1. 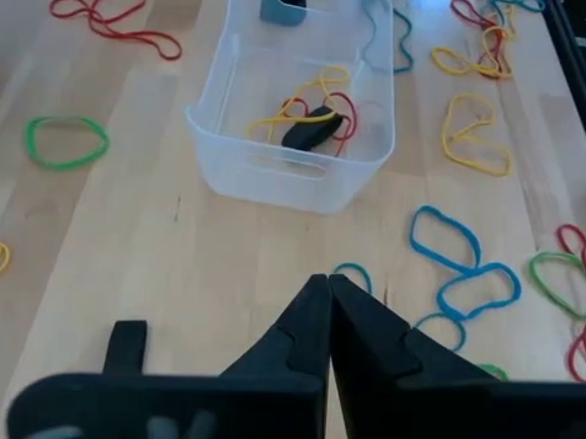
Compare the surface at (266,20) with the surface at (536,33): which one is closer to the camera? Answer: surface at (266,20)
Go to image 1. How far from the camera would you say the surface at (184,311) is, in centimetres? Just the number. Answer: 27.1
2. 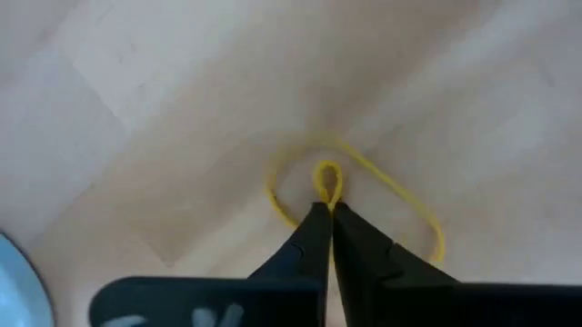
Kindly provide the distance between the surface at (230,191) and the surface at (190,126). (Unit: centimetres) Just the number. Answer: 2.6
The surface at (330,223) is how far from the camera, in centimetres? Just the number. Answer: 8.8
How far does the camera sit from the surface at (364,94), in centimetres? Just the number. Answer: 9.2
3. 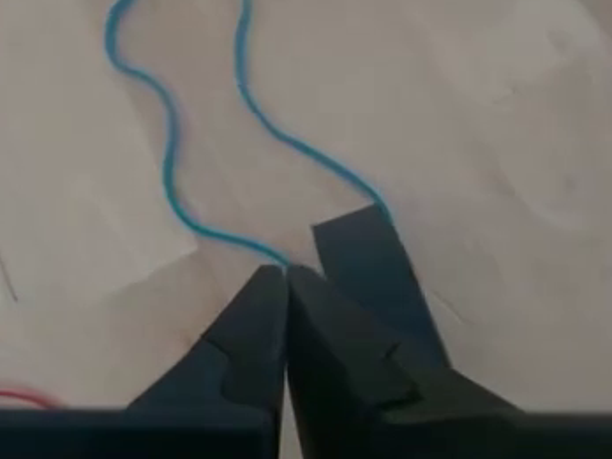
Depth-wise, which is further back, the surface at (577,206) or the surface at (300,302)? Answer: surface at (577,206)
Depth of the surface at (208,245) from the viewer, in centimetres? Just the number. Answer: 18.5
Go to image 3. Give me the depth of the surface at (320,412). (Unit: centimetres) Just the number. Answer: 8.6
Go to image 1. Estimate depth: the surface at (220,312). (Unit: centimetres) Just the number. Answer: 27.5
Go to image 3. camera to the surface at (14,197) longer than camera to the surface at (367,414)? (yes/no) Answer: Yes.
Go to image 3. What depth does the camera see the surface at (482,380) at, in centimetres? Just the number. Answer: 17.5
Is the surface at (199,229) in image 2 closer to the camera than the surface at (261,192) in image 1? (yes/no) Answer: Yes.
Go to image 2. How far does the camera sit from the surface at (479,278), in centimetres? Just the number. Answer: 10.1
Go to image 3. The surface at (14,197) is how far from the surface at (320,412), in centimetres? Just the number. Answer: 15.5
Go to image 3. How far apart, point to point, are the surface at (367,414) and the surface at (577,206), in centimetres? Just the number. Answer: 13.6
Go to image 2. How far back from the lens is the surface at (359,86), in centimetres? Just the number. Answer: 9.1
